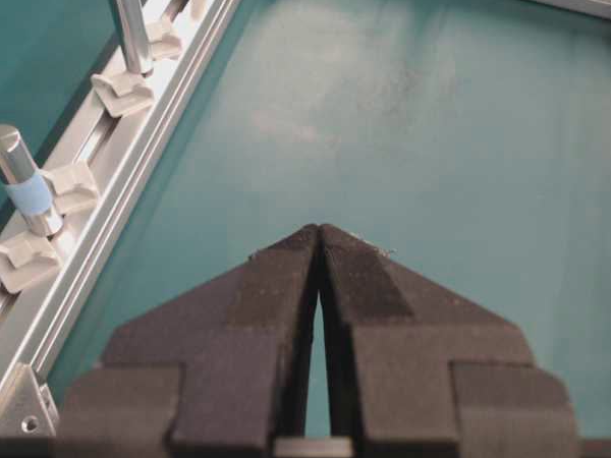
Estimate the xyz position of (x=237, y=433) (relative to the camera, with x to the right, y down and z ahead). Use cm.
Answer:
(-0.7, 2.0, 6.4)

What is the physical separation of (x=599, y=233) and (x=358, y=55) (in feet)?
0.465

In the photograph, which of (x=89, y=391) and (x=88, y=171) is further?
(x=88, y=171)

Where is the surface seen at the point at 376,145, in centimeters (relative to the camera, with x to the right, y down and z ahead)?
(3.3, -3.9, 29.9)

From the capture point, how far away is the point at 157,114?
27.1 cm

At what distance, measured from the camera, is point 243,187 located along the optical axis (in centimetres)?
28.3

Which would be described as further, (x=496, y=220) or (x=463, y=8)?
(x=463, y=8)

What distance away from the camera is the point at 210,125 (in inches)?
11.75

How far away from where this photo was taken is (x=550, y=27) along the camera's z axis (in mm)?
344

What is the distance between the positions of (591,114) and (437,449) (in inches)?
11.48

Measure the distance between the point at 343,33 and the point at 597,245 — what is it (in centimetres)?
16.1

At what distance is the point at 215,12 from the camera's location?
31.0cm

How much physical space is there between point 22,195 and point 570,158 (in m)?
0.235

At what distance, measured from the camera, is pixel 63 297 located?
0.751ft

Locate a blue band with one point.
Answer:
[30,195]

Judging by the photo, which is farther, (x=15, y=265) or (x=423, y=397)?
(x=15, y=265)

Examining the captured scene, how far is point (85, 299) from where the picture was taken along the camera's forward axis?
0.248 m

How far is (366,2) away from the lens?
34.6 cm
